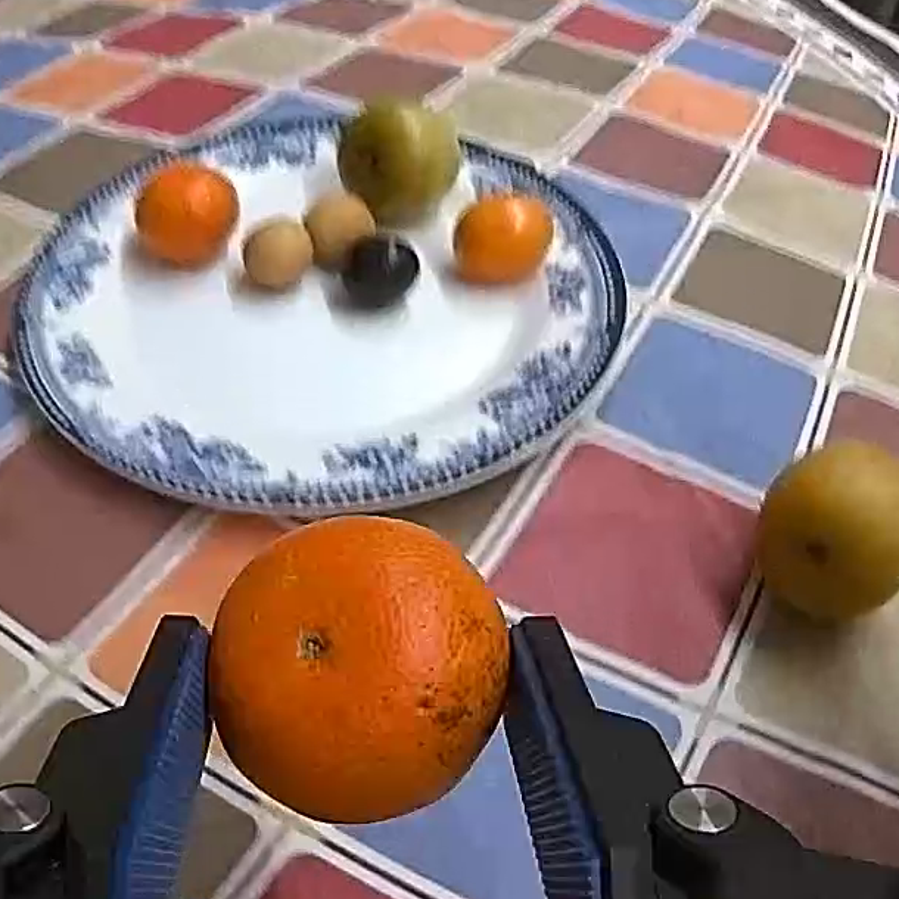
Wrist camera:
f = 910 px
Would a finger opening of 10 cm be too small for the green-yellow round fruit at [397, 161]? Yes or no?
no
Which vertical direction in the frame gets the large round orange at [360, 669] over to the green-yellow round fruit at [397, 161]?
up
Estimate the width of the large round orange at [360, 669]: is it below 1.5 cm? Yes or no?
no
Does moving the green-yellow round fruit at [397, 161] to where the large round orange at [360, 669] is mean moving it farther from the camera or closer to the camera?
closer
